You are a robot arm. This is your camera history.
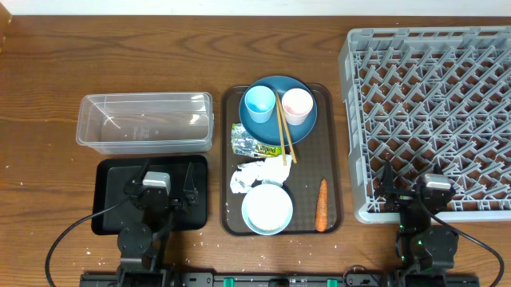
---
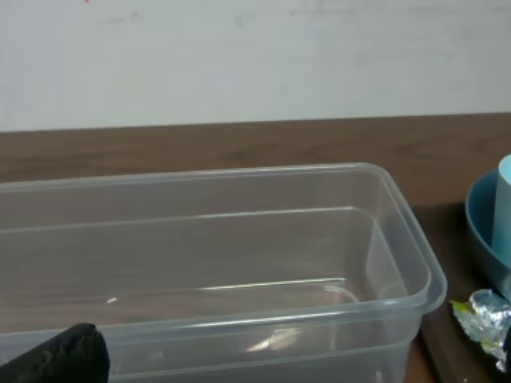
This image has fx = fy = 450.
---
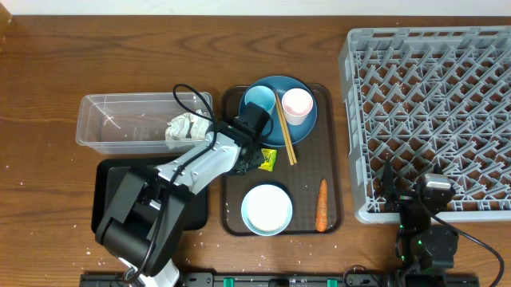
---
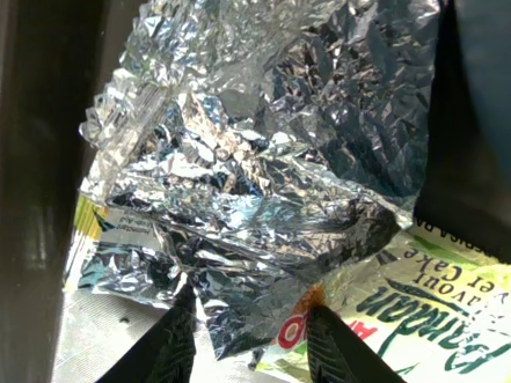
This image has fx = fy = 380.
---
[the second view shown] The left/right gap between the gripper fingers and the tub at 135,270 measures 12.1 cm left.
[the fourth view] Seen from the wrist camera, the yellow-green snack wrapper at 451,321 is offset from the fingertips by 5.3 cm right.
